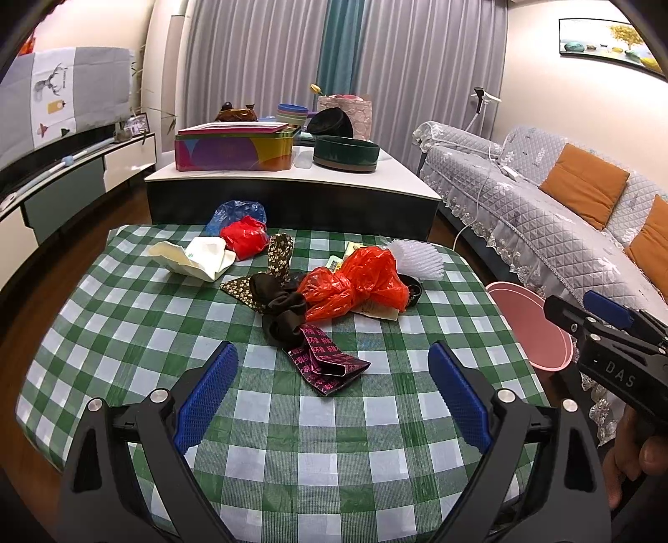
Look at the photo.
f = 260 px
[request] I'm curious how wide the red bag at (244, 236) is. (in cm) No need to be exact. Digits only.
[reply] 7
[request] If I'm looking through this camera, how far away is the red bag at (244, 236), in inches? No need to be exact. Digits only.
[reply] 15
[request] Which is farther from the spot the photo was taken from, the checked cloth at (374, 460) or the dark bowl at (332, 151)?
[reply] dark bowl
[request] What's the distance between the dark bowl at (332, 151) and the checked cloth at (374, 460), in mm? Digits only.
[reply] 495
